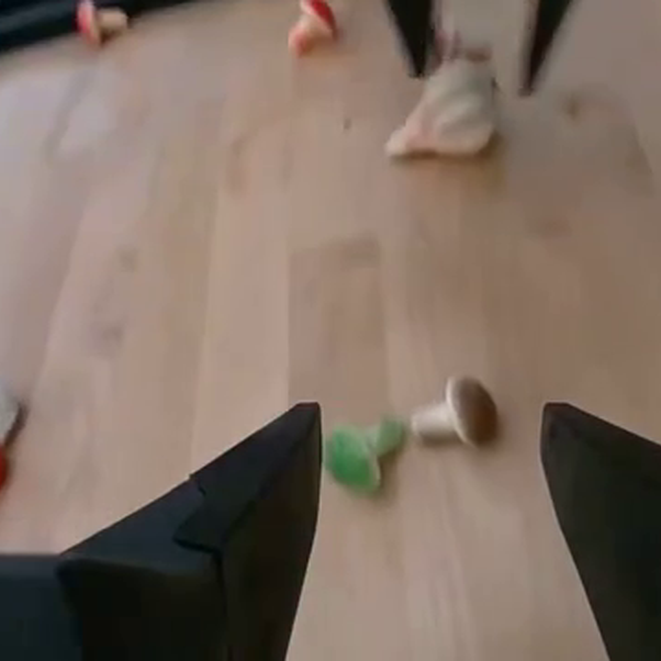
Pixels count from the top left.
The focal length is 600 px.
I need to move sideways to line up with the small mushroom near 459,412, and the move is 0.8 inches to the right.
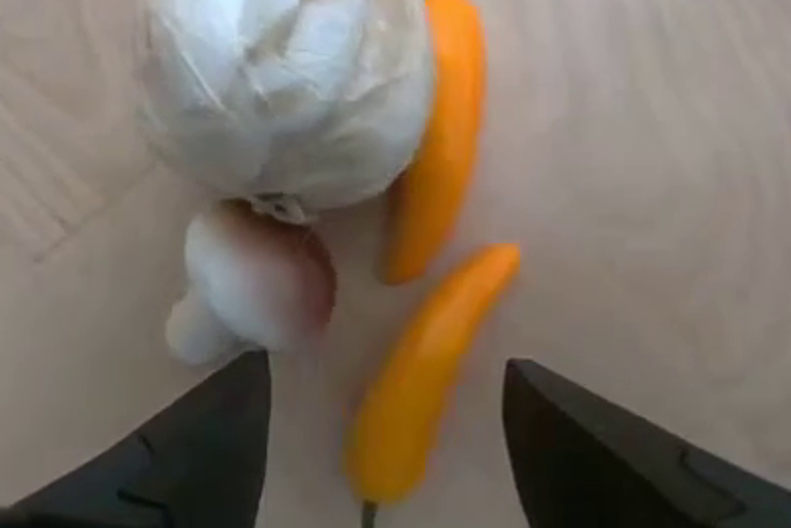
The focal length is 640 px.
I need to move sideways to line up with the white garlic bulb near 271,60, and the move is 0.7 inches to the left.
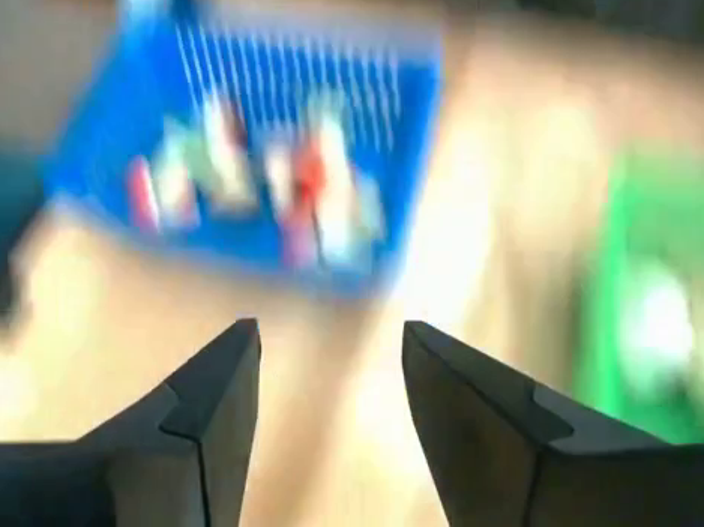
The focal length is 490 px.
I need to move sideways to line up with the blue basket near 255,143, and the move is 1.1 inches to the left.
